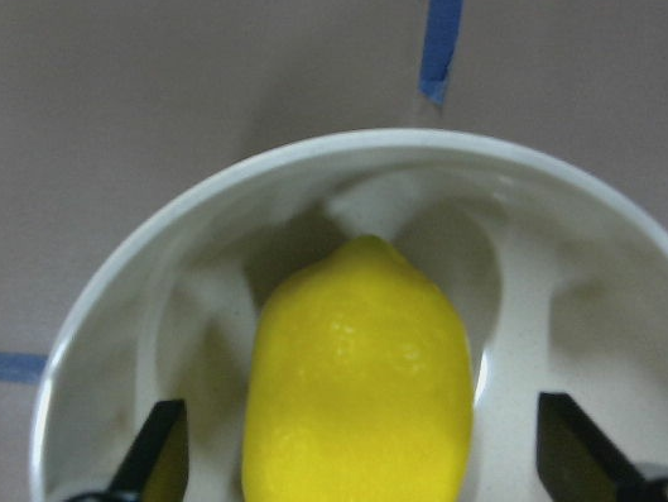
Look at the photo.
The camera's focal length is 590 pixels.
What vertical offset, in the gripper frame, lies between the bowl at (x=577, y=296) and the gripper's approach axis (cm)?

2.5 centimeters up in the wrist view.

How far to go forward till I'm level with the bowl (cm)?

2.7 centimeters forward.

